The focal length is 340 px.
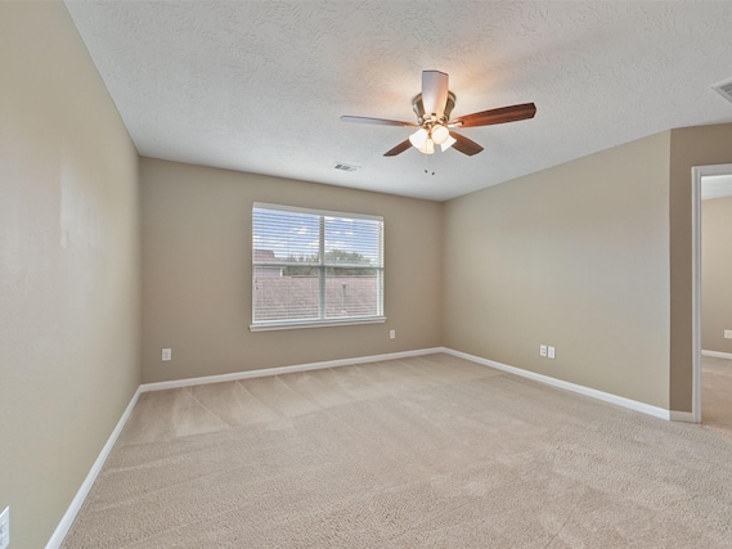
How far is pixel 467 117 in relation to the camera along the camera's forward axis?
2.12 meters

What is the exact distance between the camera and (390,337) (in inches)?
201

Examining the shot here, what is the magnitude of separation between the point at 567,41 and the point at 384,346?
4.08 metres

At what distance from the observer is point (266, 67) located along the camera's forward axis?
2.09 meters

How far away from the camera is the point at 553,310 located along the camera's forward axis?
383cm

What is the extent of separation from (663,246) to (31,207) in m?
4.18

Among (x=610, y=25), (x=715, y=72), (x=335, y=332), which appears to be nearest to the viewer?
(x=610, y=25)

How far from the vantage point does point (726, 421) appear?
277 cm

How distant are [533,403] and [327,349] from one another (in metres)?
2.54

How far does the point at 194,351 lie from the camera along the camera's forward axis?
12.7ft

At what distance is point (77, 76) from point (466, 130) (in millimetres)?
2653

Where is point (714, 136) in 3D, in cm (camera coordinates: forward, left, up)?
(273, -289, 114)

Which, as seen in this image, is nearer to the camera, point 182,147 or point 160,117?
point 160,117

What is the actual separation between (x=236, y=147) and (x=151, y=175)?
1094mm

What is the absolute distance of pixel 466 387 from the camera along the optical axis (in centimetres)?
374

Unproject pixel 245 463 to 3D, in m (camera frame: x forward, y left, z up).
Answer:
(2.26, 0.79, -1.24)

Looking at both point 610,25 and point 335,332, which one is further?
point 335,332

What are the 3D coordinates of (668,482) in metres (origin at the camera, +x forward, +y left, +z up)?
(1.95, -1.79, -1.23)

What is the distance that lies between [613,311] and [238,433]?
3575 mm

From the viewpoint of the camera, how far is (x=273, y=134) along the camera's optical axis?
303 cm

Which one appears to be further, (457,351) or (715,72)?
(457,351)

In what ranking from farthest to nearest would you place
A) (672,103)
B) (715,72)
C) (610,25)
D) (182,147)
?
(182,147) > (672,103) > (715,72) > (610,25)

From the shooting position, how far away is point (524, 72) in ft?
6.85
